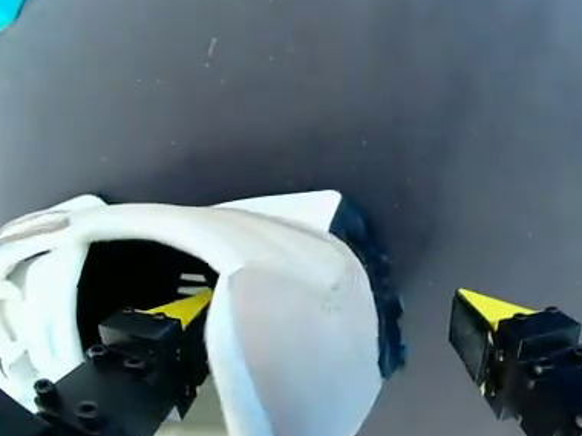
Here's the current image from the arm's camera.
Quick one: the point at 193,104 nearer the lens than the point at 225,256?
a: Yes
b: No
b: No
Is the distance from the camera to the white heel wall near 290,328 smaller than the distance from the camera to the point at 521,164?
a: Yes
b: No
a: Yes
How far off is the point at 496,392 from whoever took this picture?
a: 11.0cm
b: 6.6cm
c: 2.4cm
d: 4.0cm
b: 6.6cm
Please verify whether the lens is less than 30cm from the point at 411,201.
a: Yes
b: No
a: Yes
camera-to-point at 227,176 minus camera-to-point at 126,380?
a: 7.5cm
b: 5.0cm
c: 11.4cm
c: 11.4cm
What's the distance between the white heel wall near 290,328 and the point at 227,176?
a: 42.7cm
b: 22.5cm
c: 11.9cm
c: 11.9cm
